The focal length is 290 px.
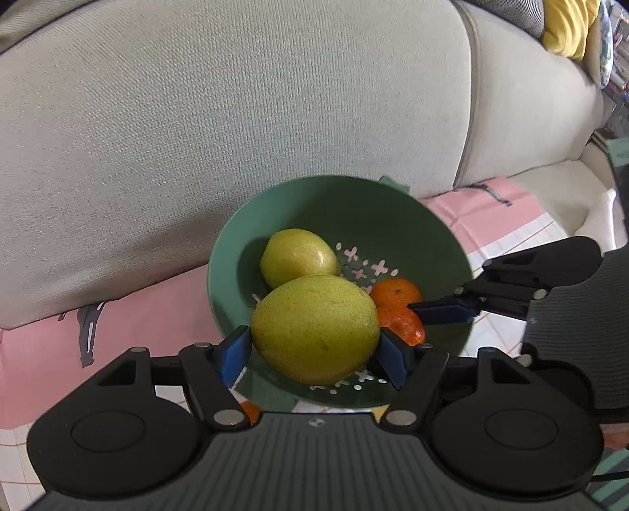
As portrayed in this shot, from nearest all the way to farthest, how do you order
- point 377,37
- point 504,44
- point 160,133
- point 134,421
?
point 134,421
point 160,133
point 377,37
point 504,44

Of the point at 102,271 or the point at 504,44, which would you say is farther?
the point at 504,44

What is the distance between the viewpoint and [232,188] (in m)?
0.26

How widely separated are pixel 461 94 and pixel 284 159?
26.5 centimetres

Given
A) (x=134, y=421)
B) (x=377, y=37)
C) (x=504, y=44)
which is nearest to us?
(x=134, y=421)

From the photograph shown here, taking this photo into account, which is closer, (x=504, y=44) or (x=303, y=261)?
(x=303, y=261)

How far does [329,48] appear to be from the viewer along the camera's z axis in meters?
0.22

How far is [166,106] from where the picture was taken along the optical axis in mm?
193

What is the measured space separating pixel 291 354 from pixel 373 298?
13.3cm

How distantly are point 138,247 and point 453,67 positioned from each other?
1.396ft

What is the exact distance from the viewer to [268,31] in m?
0.19

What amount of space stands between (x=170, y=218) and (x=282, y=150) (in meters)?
0.12

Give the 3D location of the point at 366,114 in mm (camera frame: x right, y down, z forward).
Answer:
(53, -155, 276)

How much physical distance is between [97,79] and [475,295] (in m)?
0.32

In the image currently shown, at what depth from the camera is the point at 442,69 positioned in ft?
0.92

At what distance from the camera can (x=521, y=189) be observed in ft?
1.35

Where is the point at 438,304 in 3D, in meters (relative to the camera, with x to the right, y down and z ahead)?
(0.078, 0.027, 0.172)

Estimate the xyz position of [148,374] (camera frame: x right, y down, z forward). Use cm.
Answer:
(-5.0, 3.4, 7.3)

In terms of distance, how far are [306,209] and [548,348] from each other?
0.729 feet

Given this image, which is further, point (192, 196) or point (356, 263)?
point (356, 263)

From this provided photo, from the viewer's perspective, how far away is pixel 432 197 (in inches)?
16.09

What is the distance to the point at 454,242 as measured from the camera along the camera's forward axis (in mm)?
217

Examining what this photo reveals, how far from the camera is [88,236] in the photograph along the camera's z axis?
0.712ft
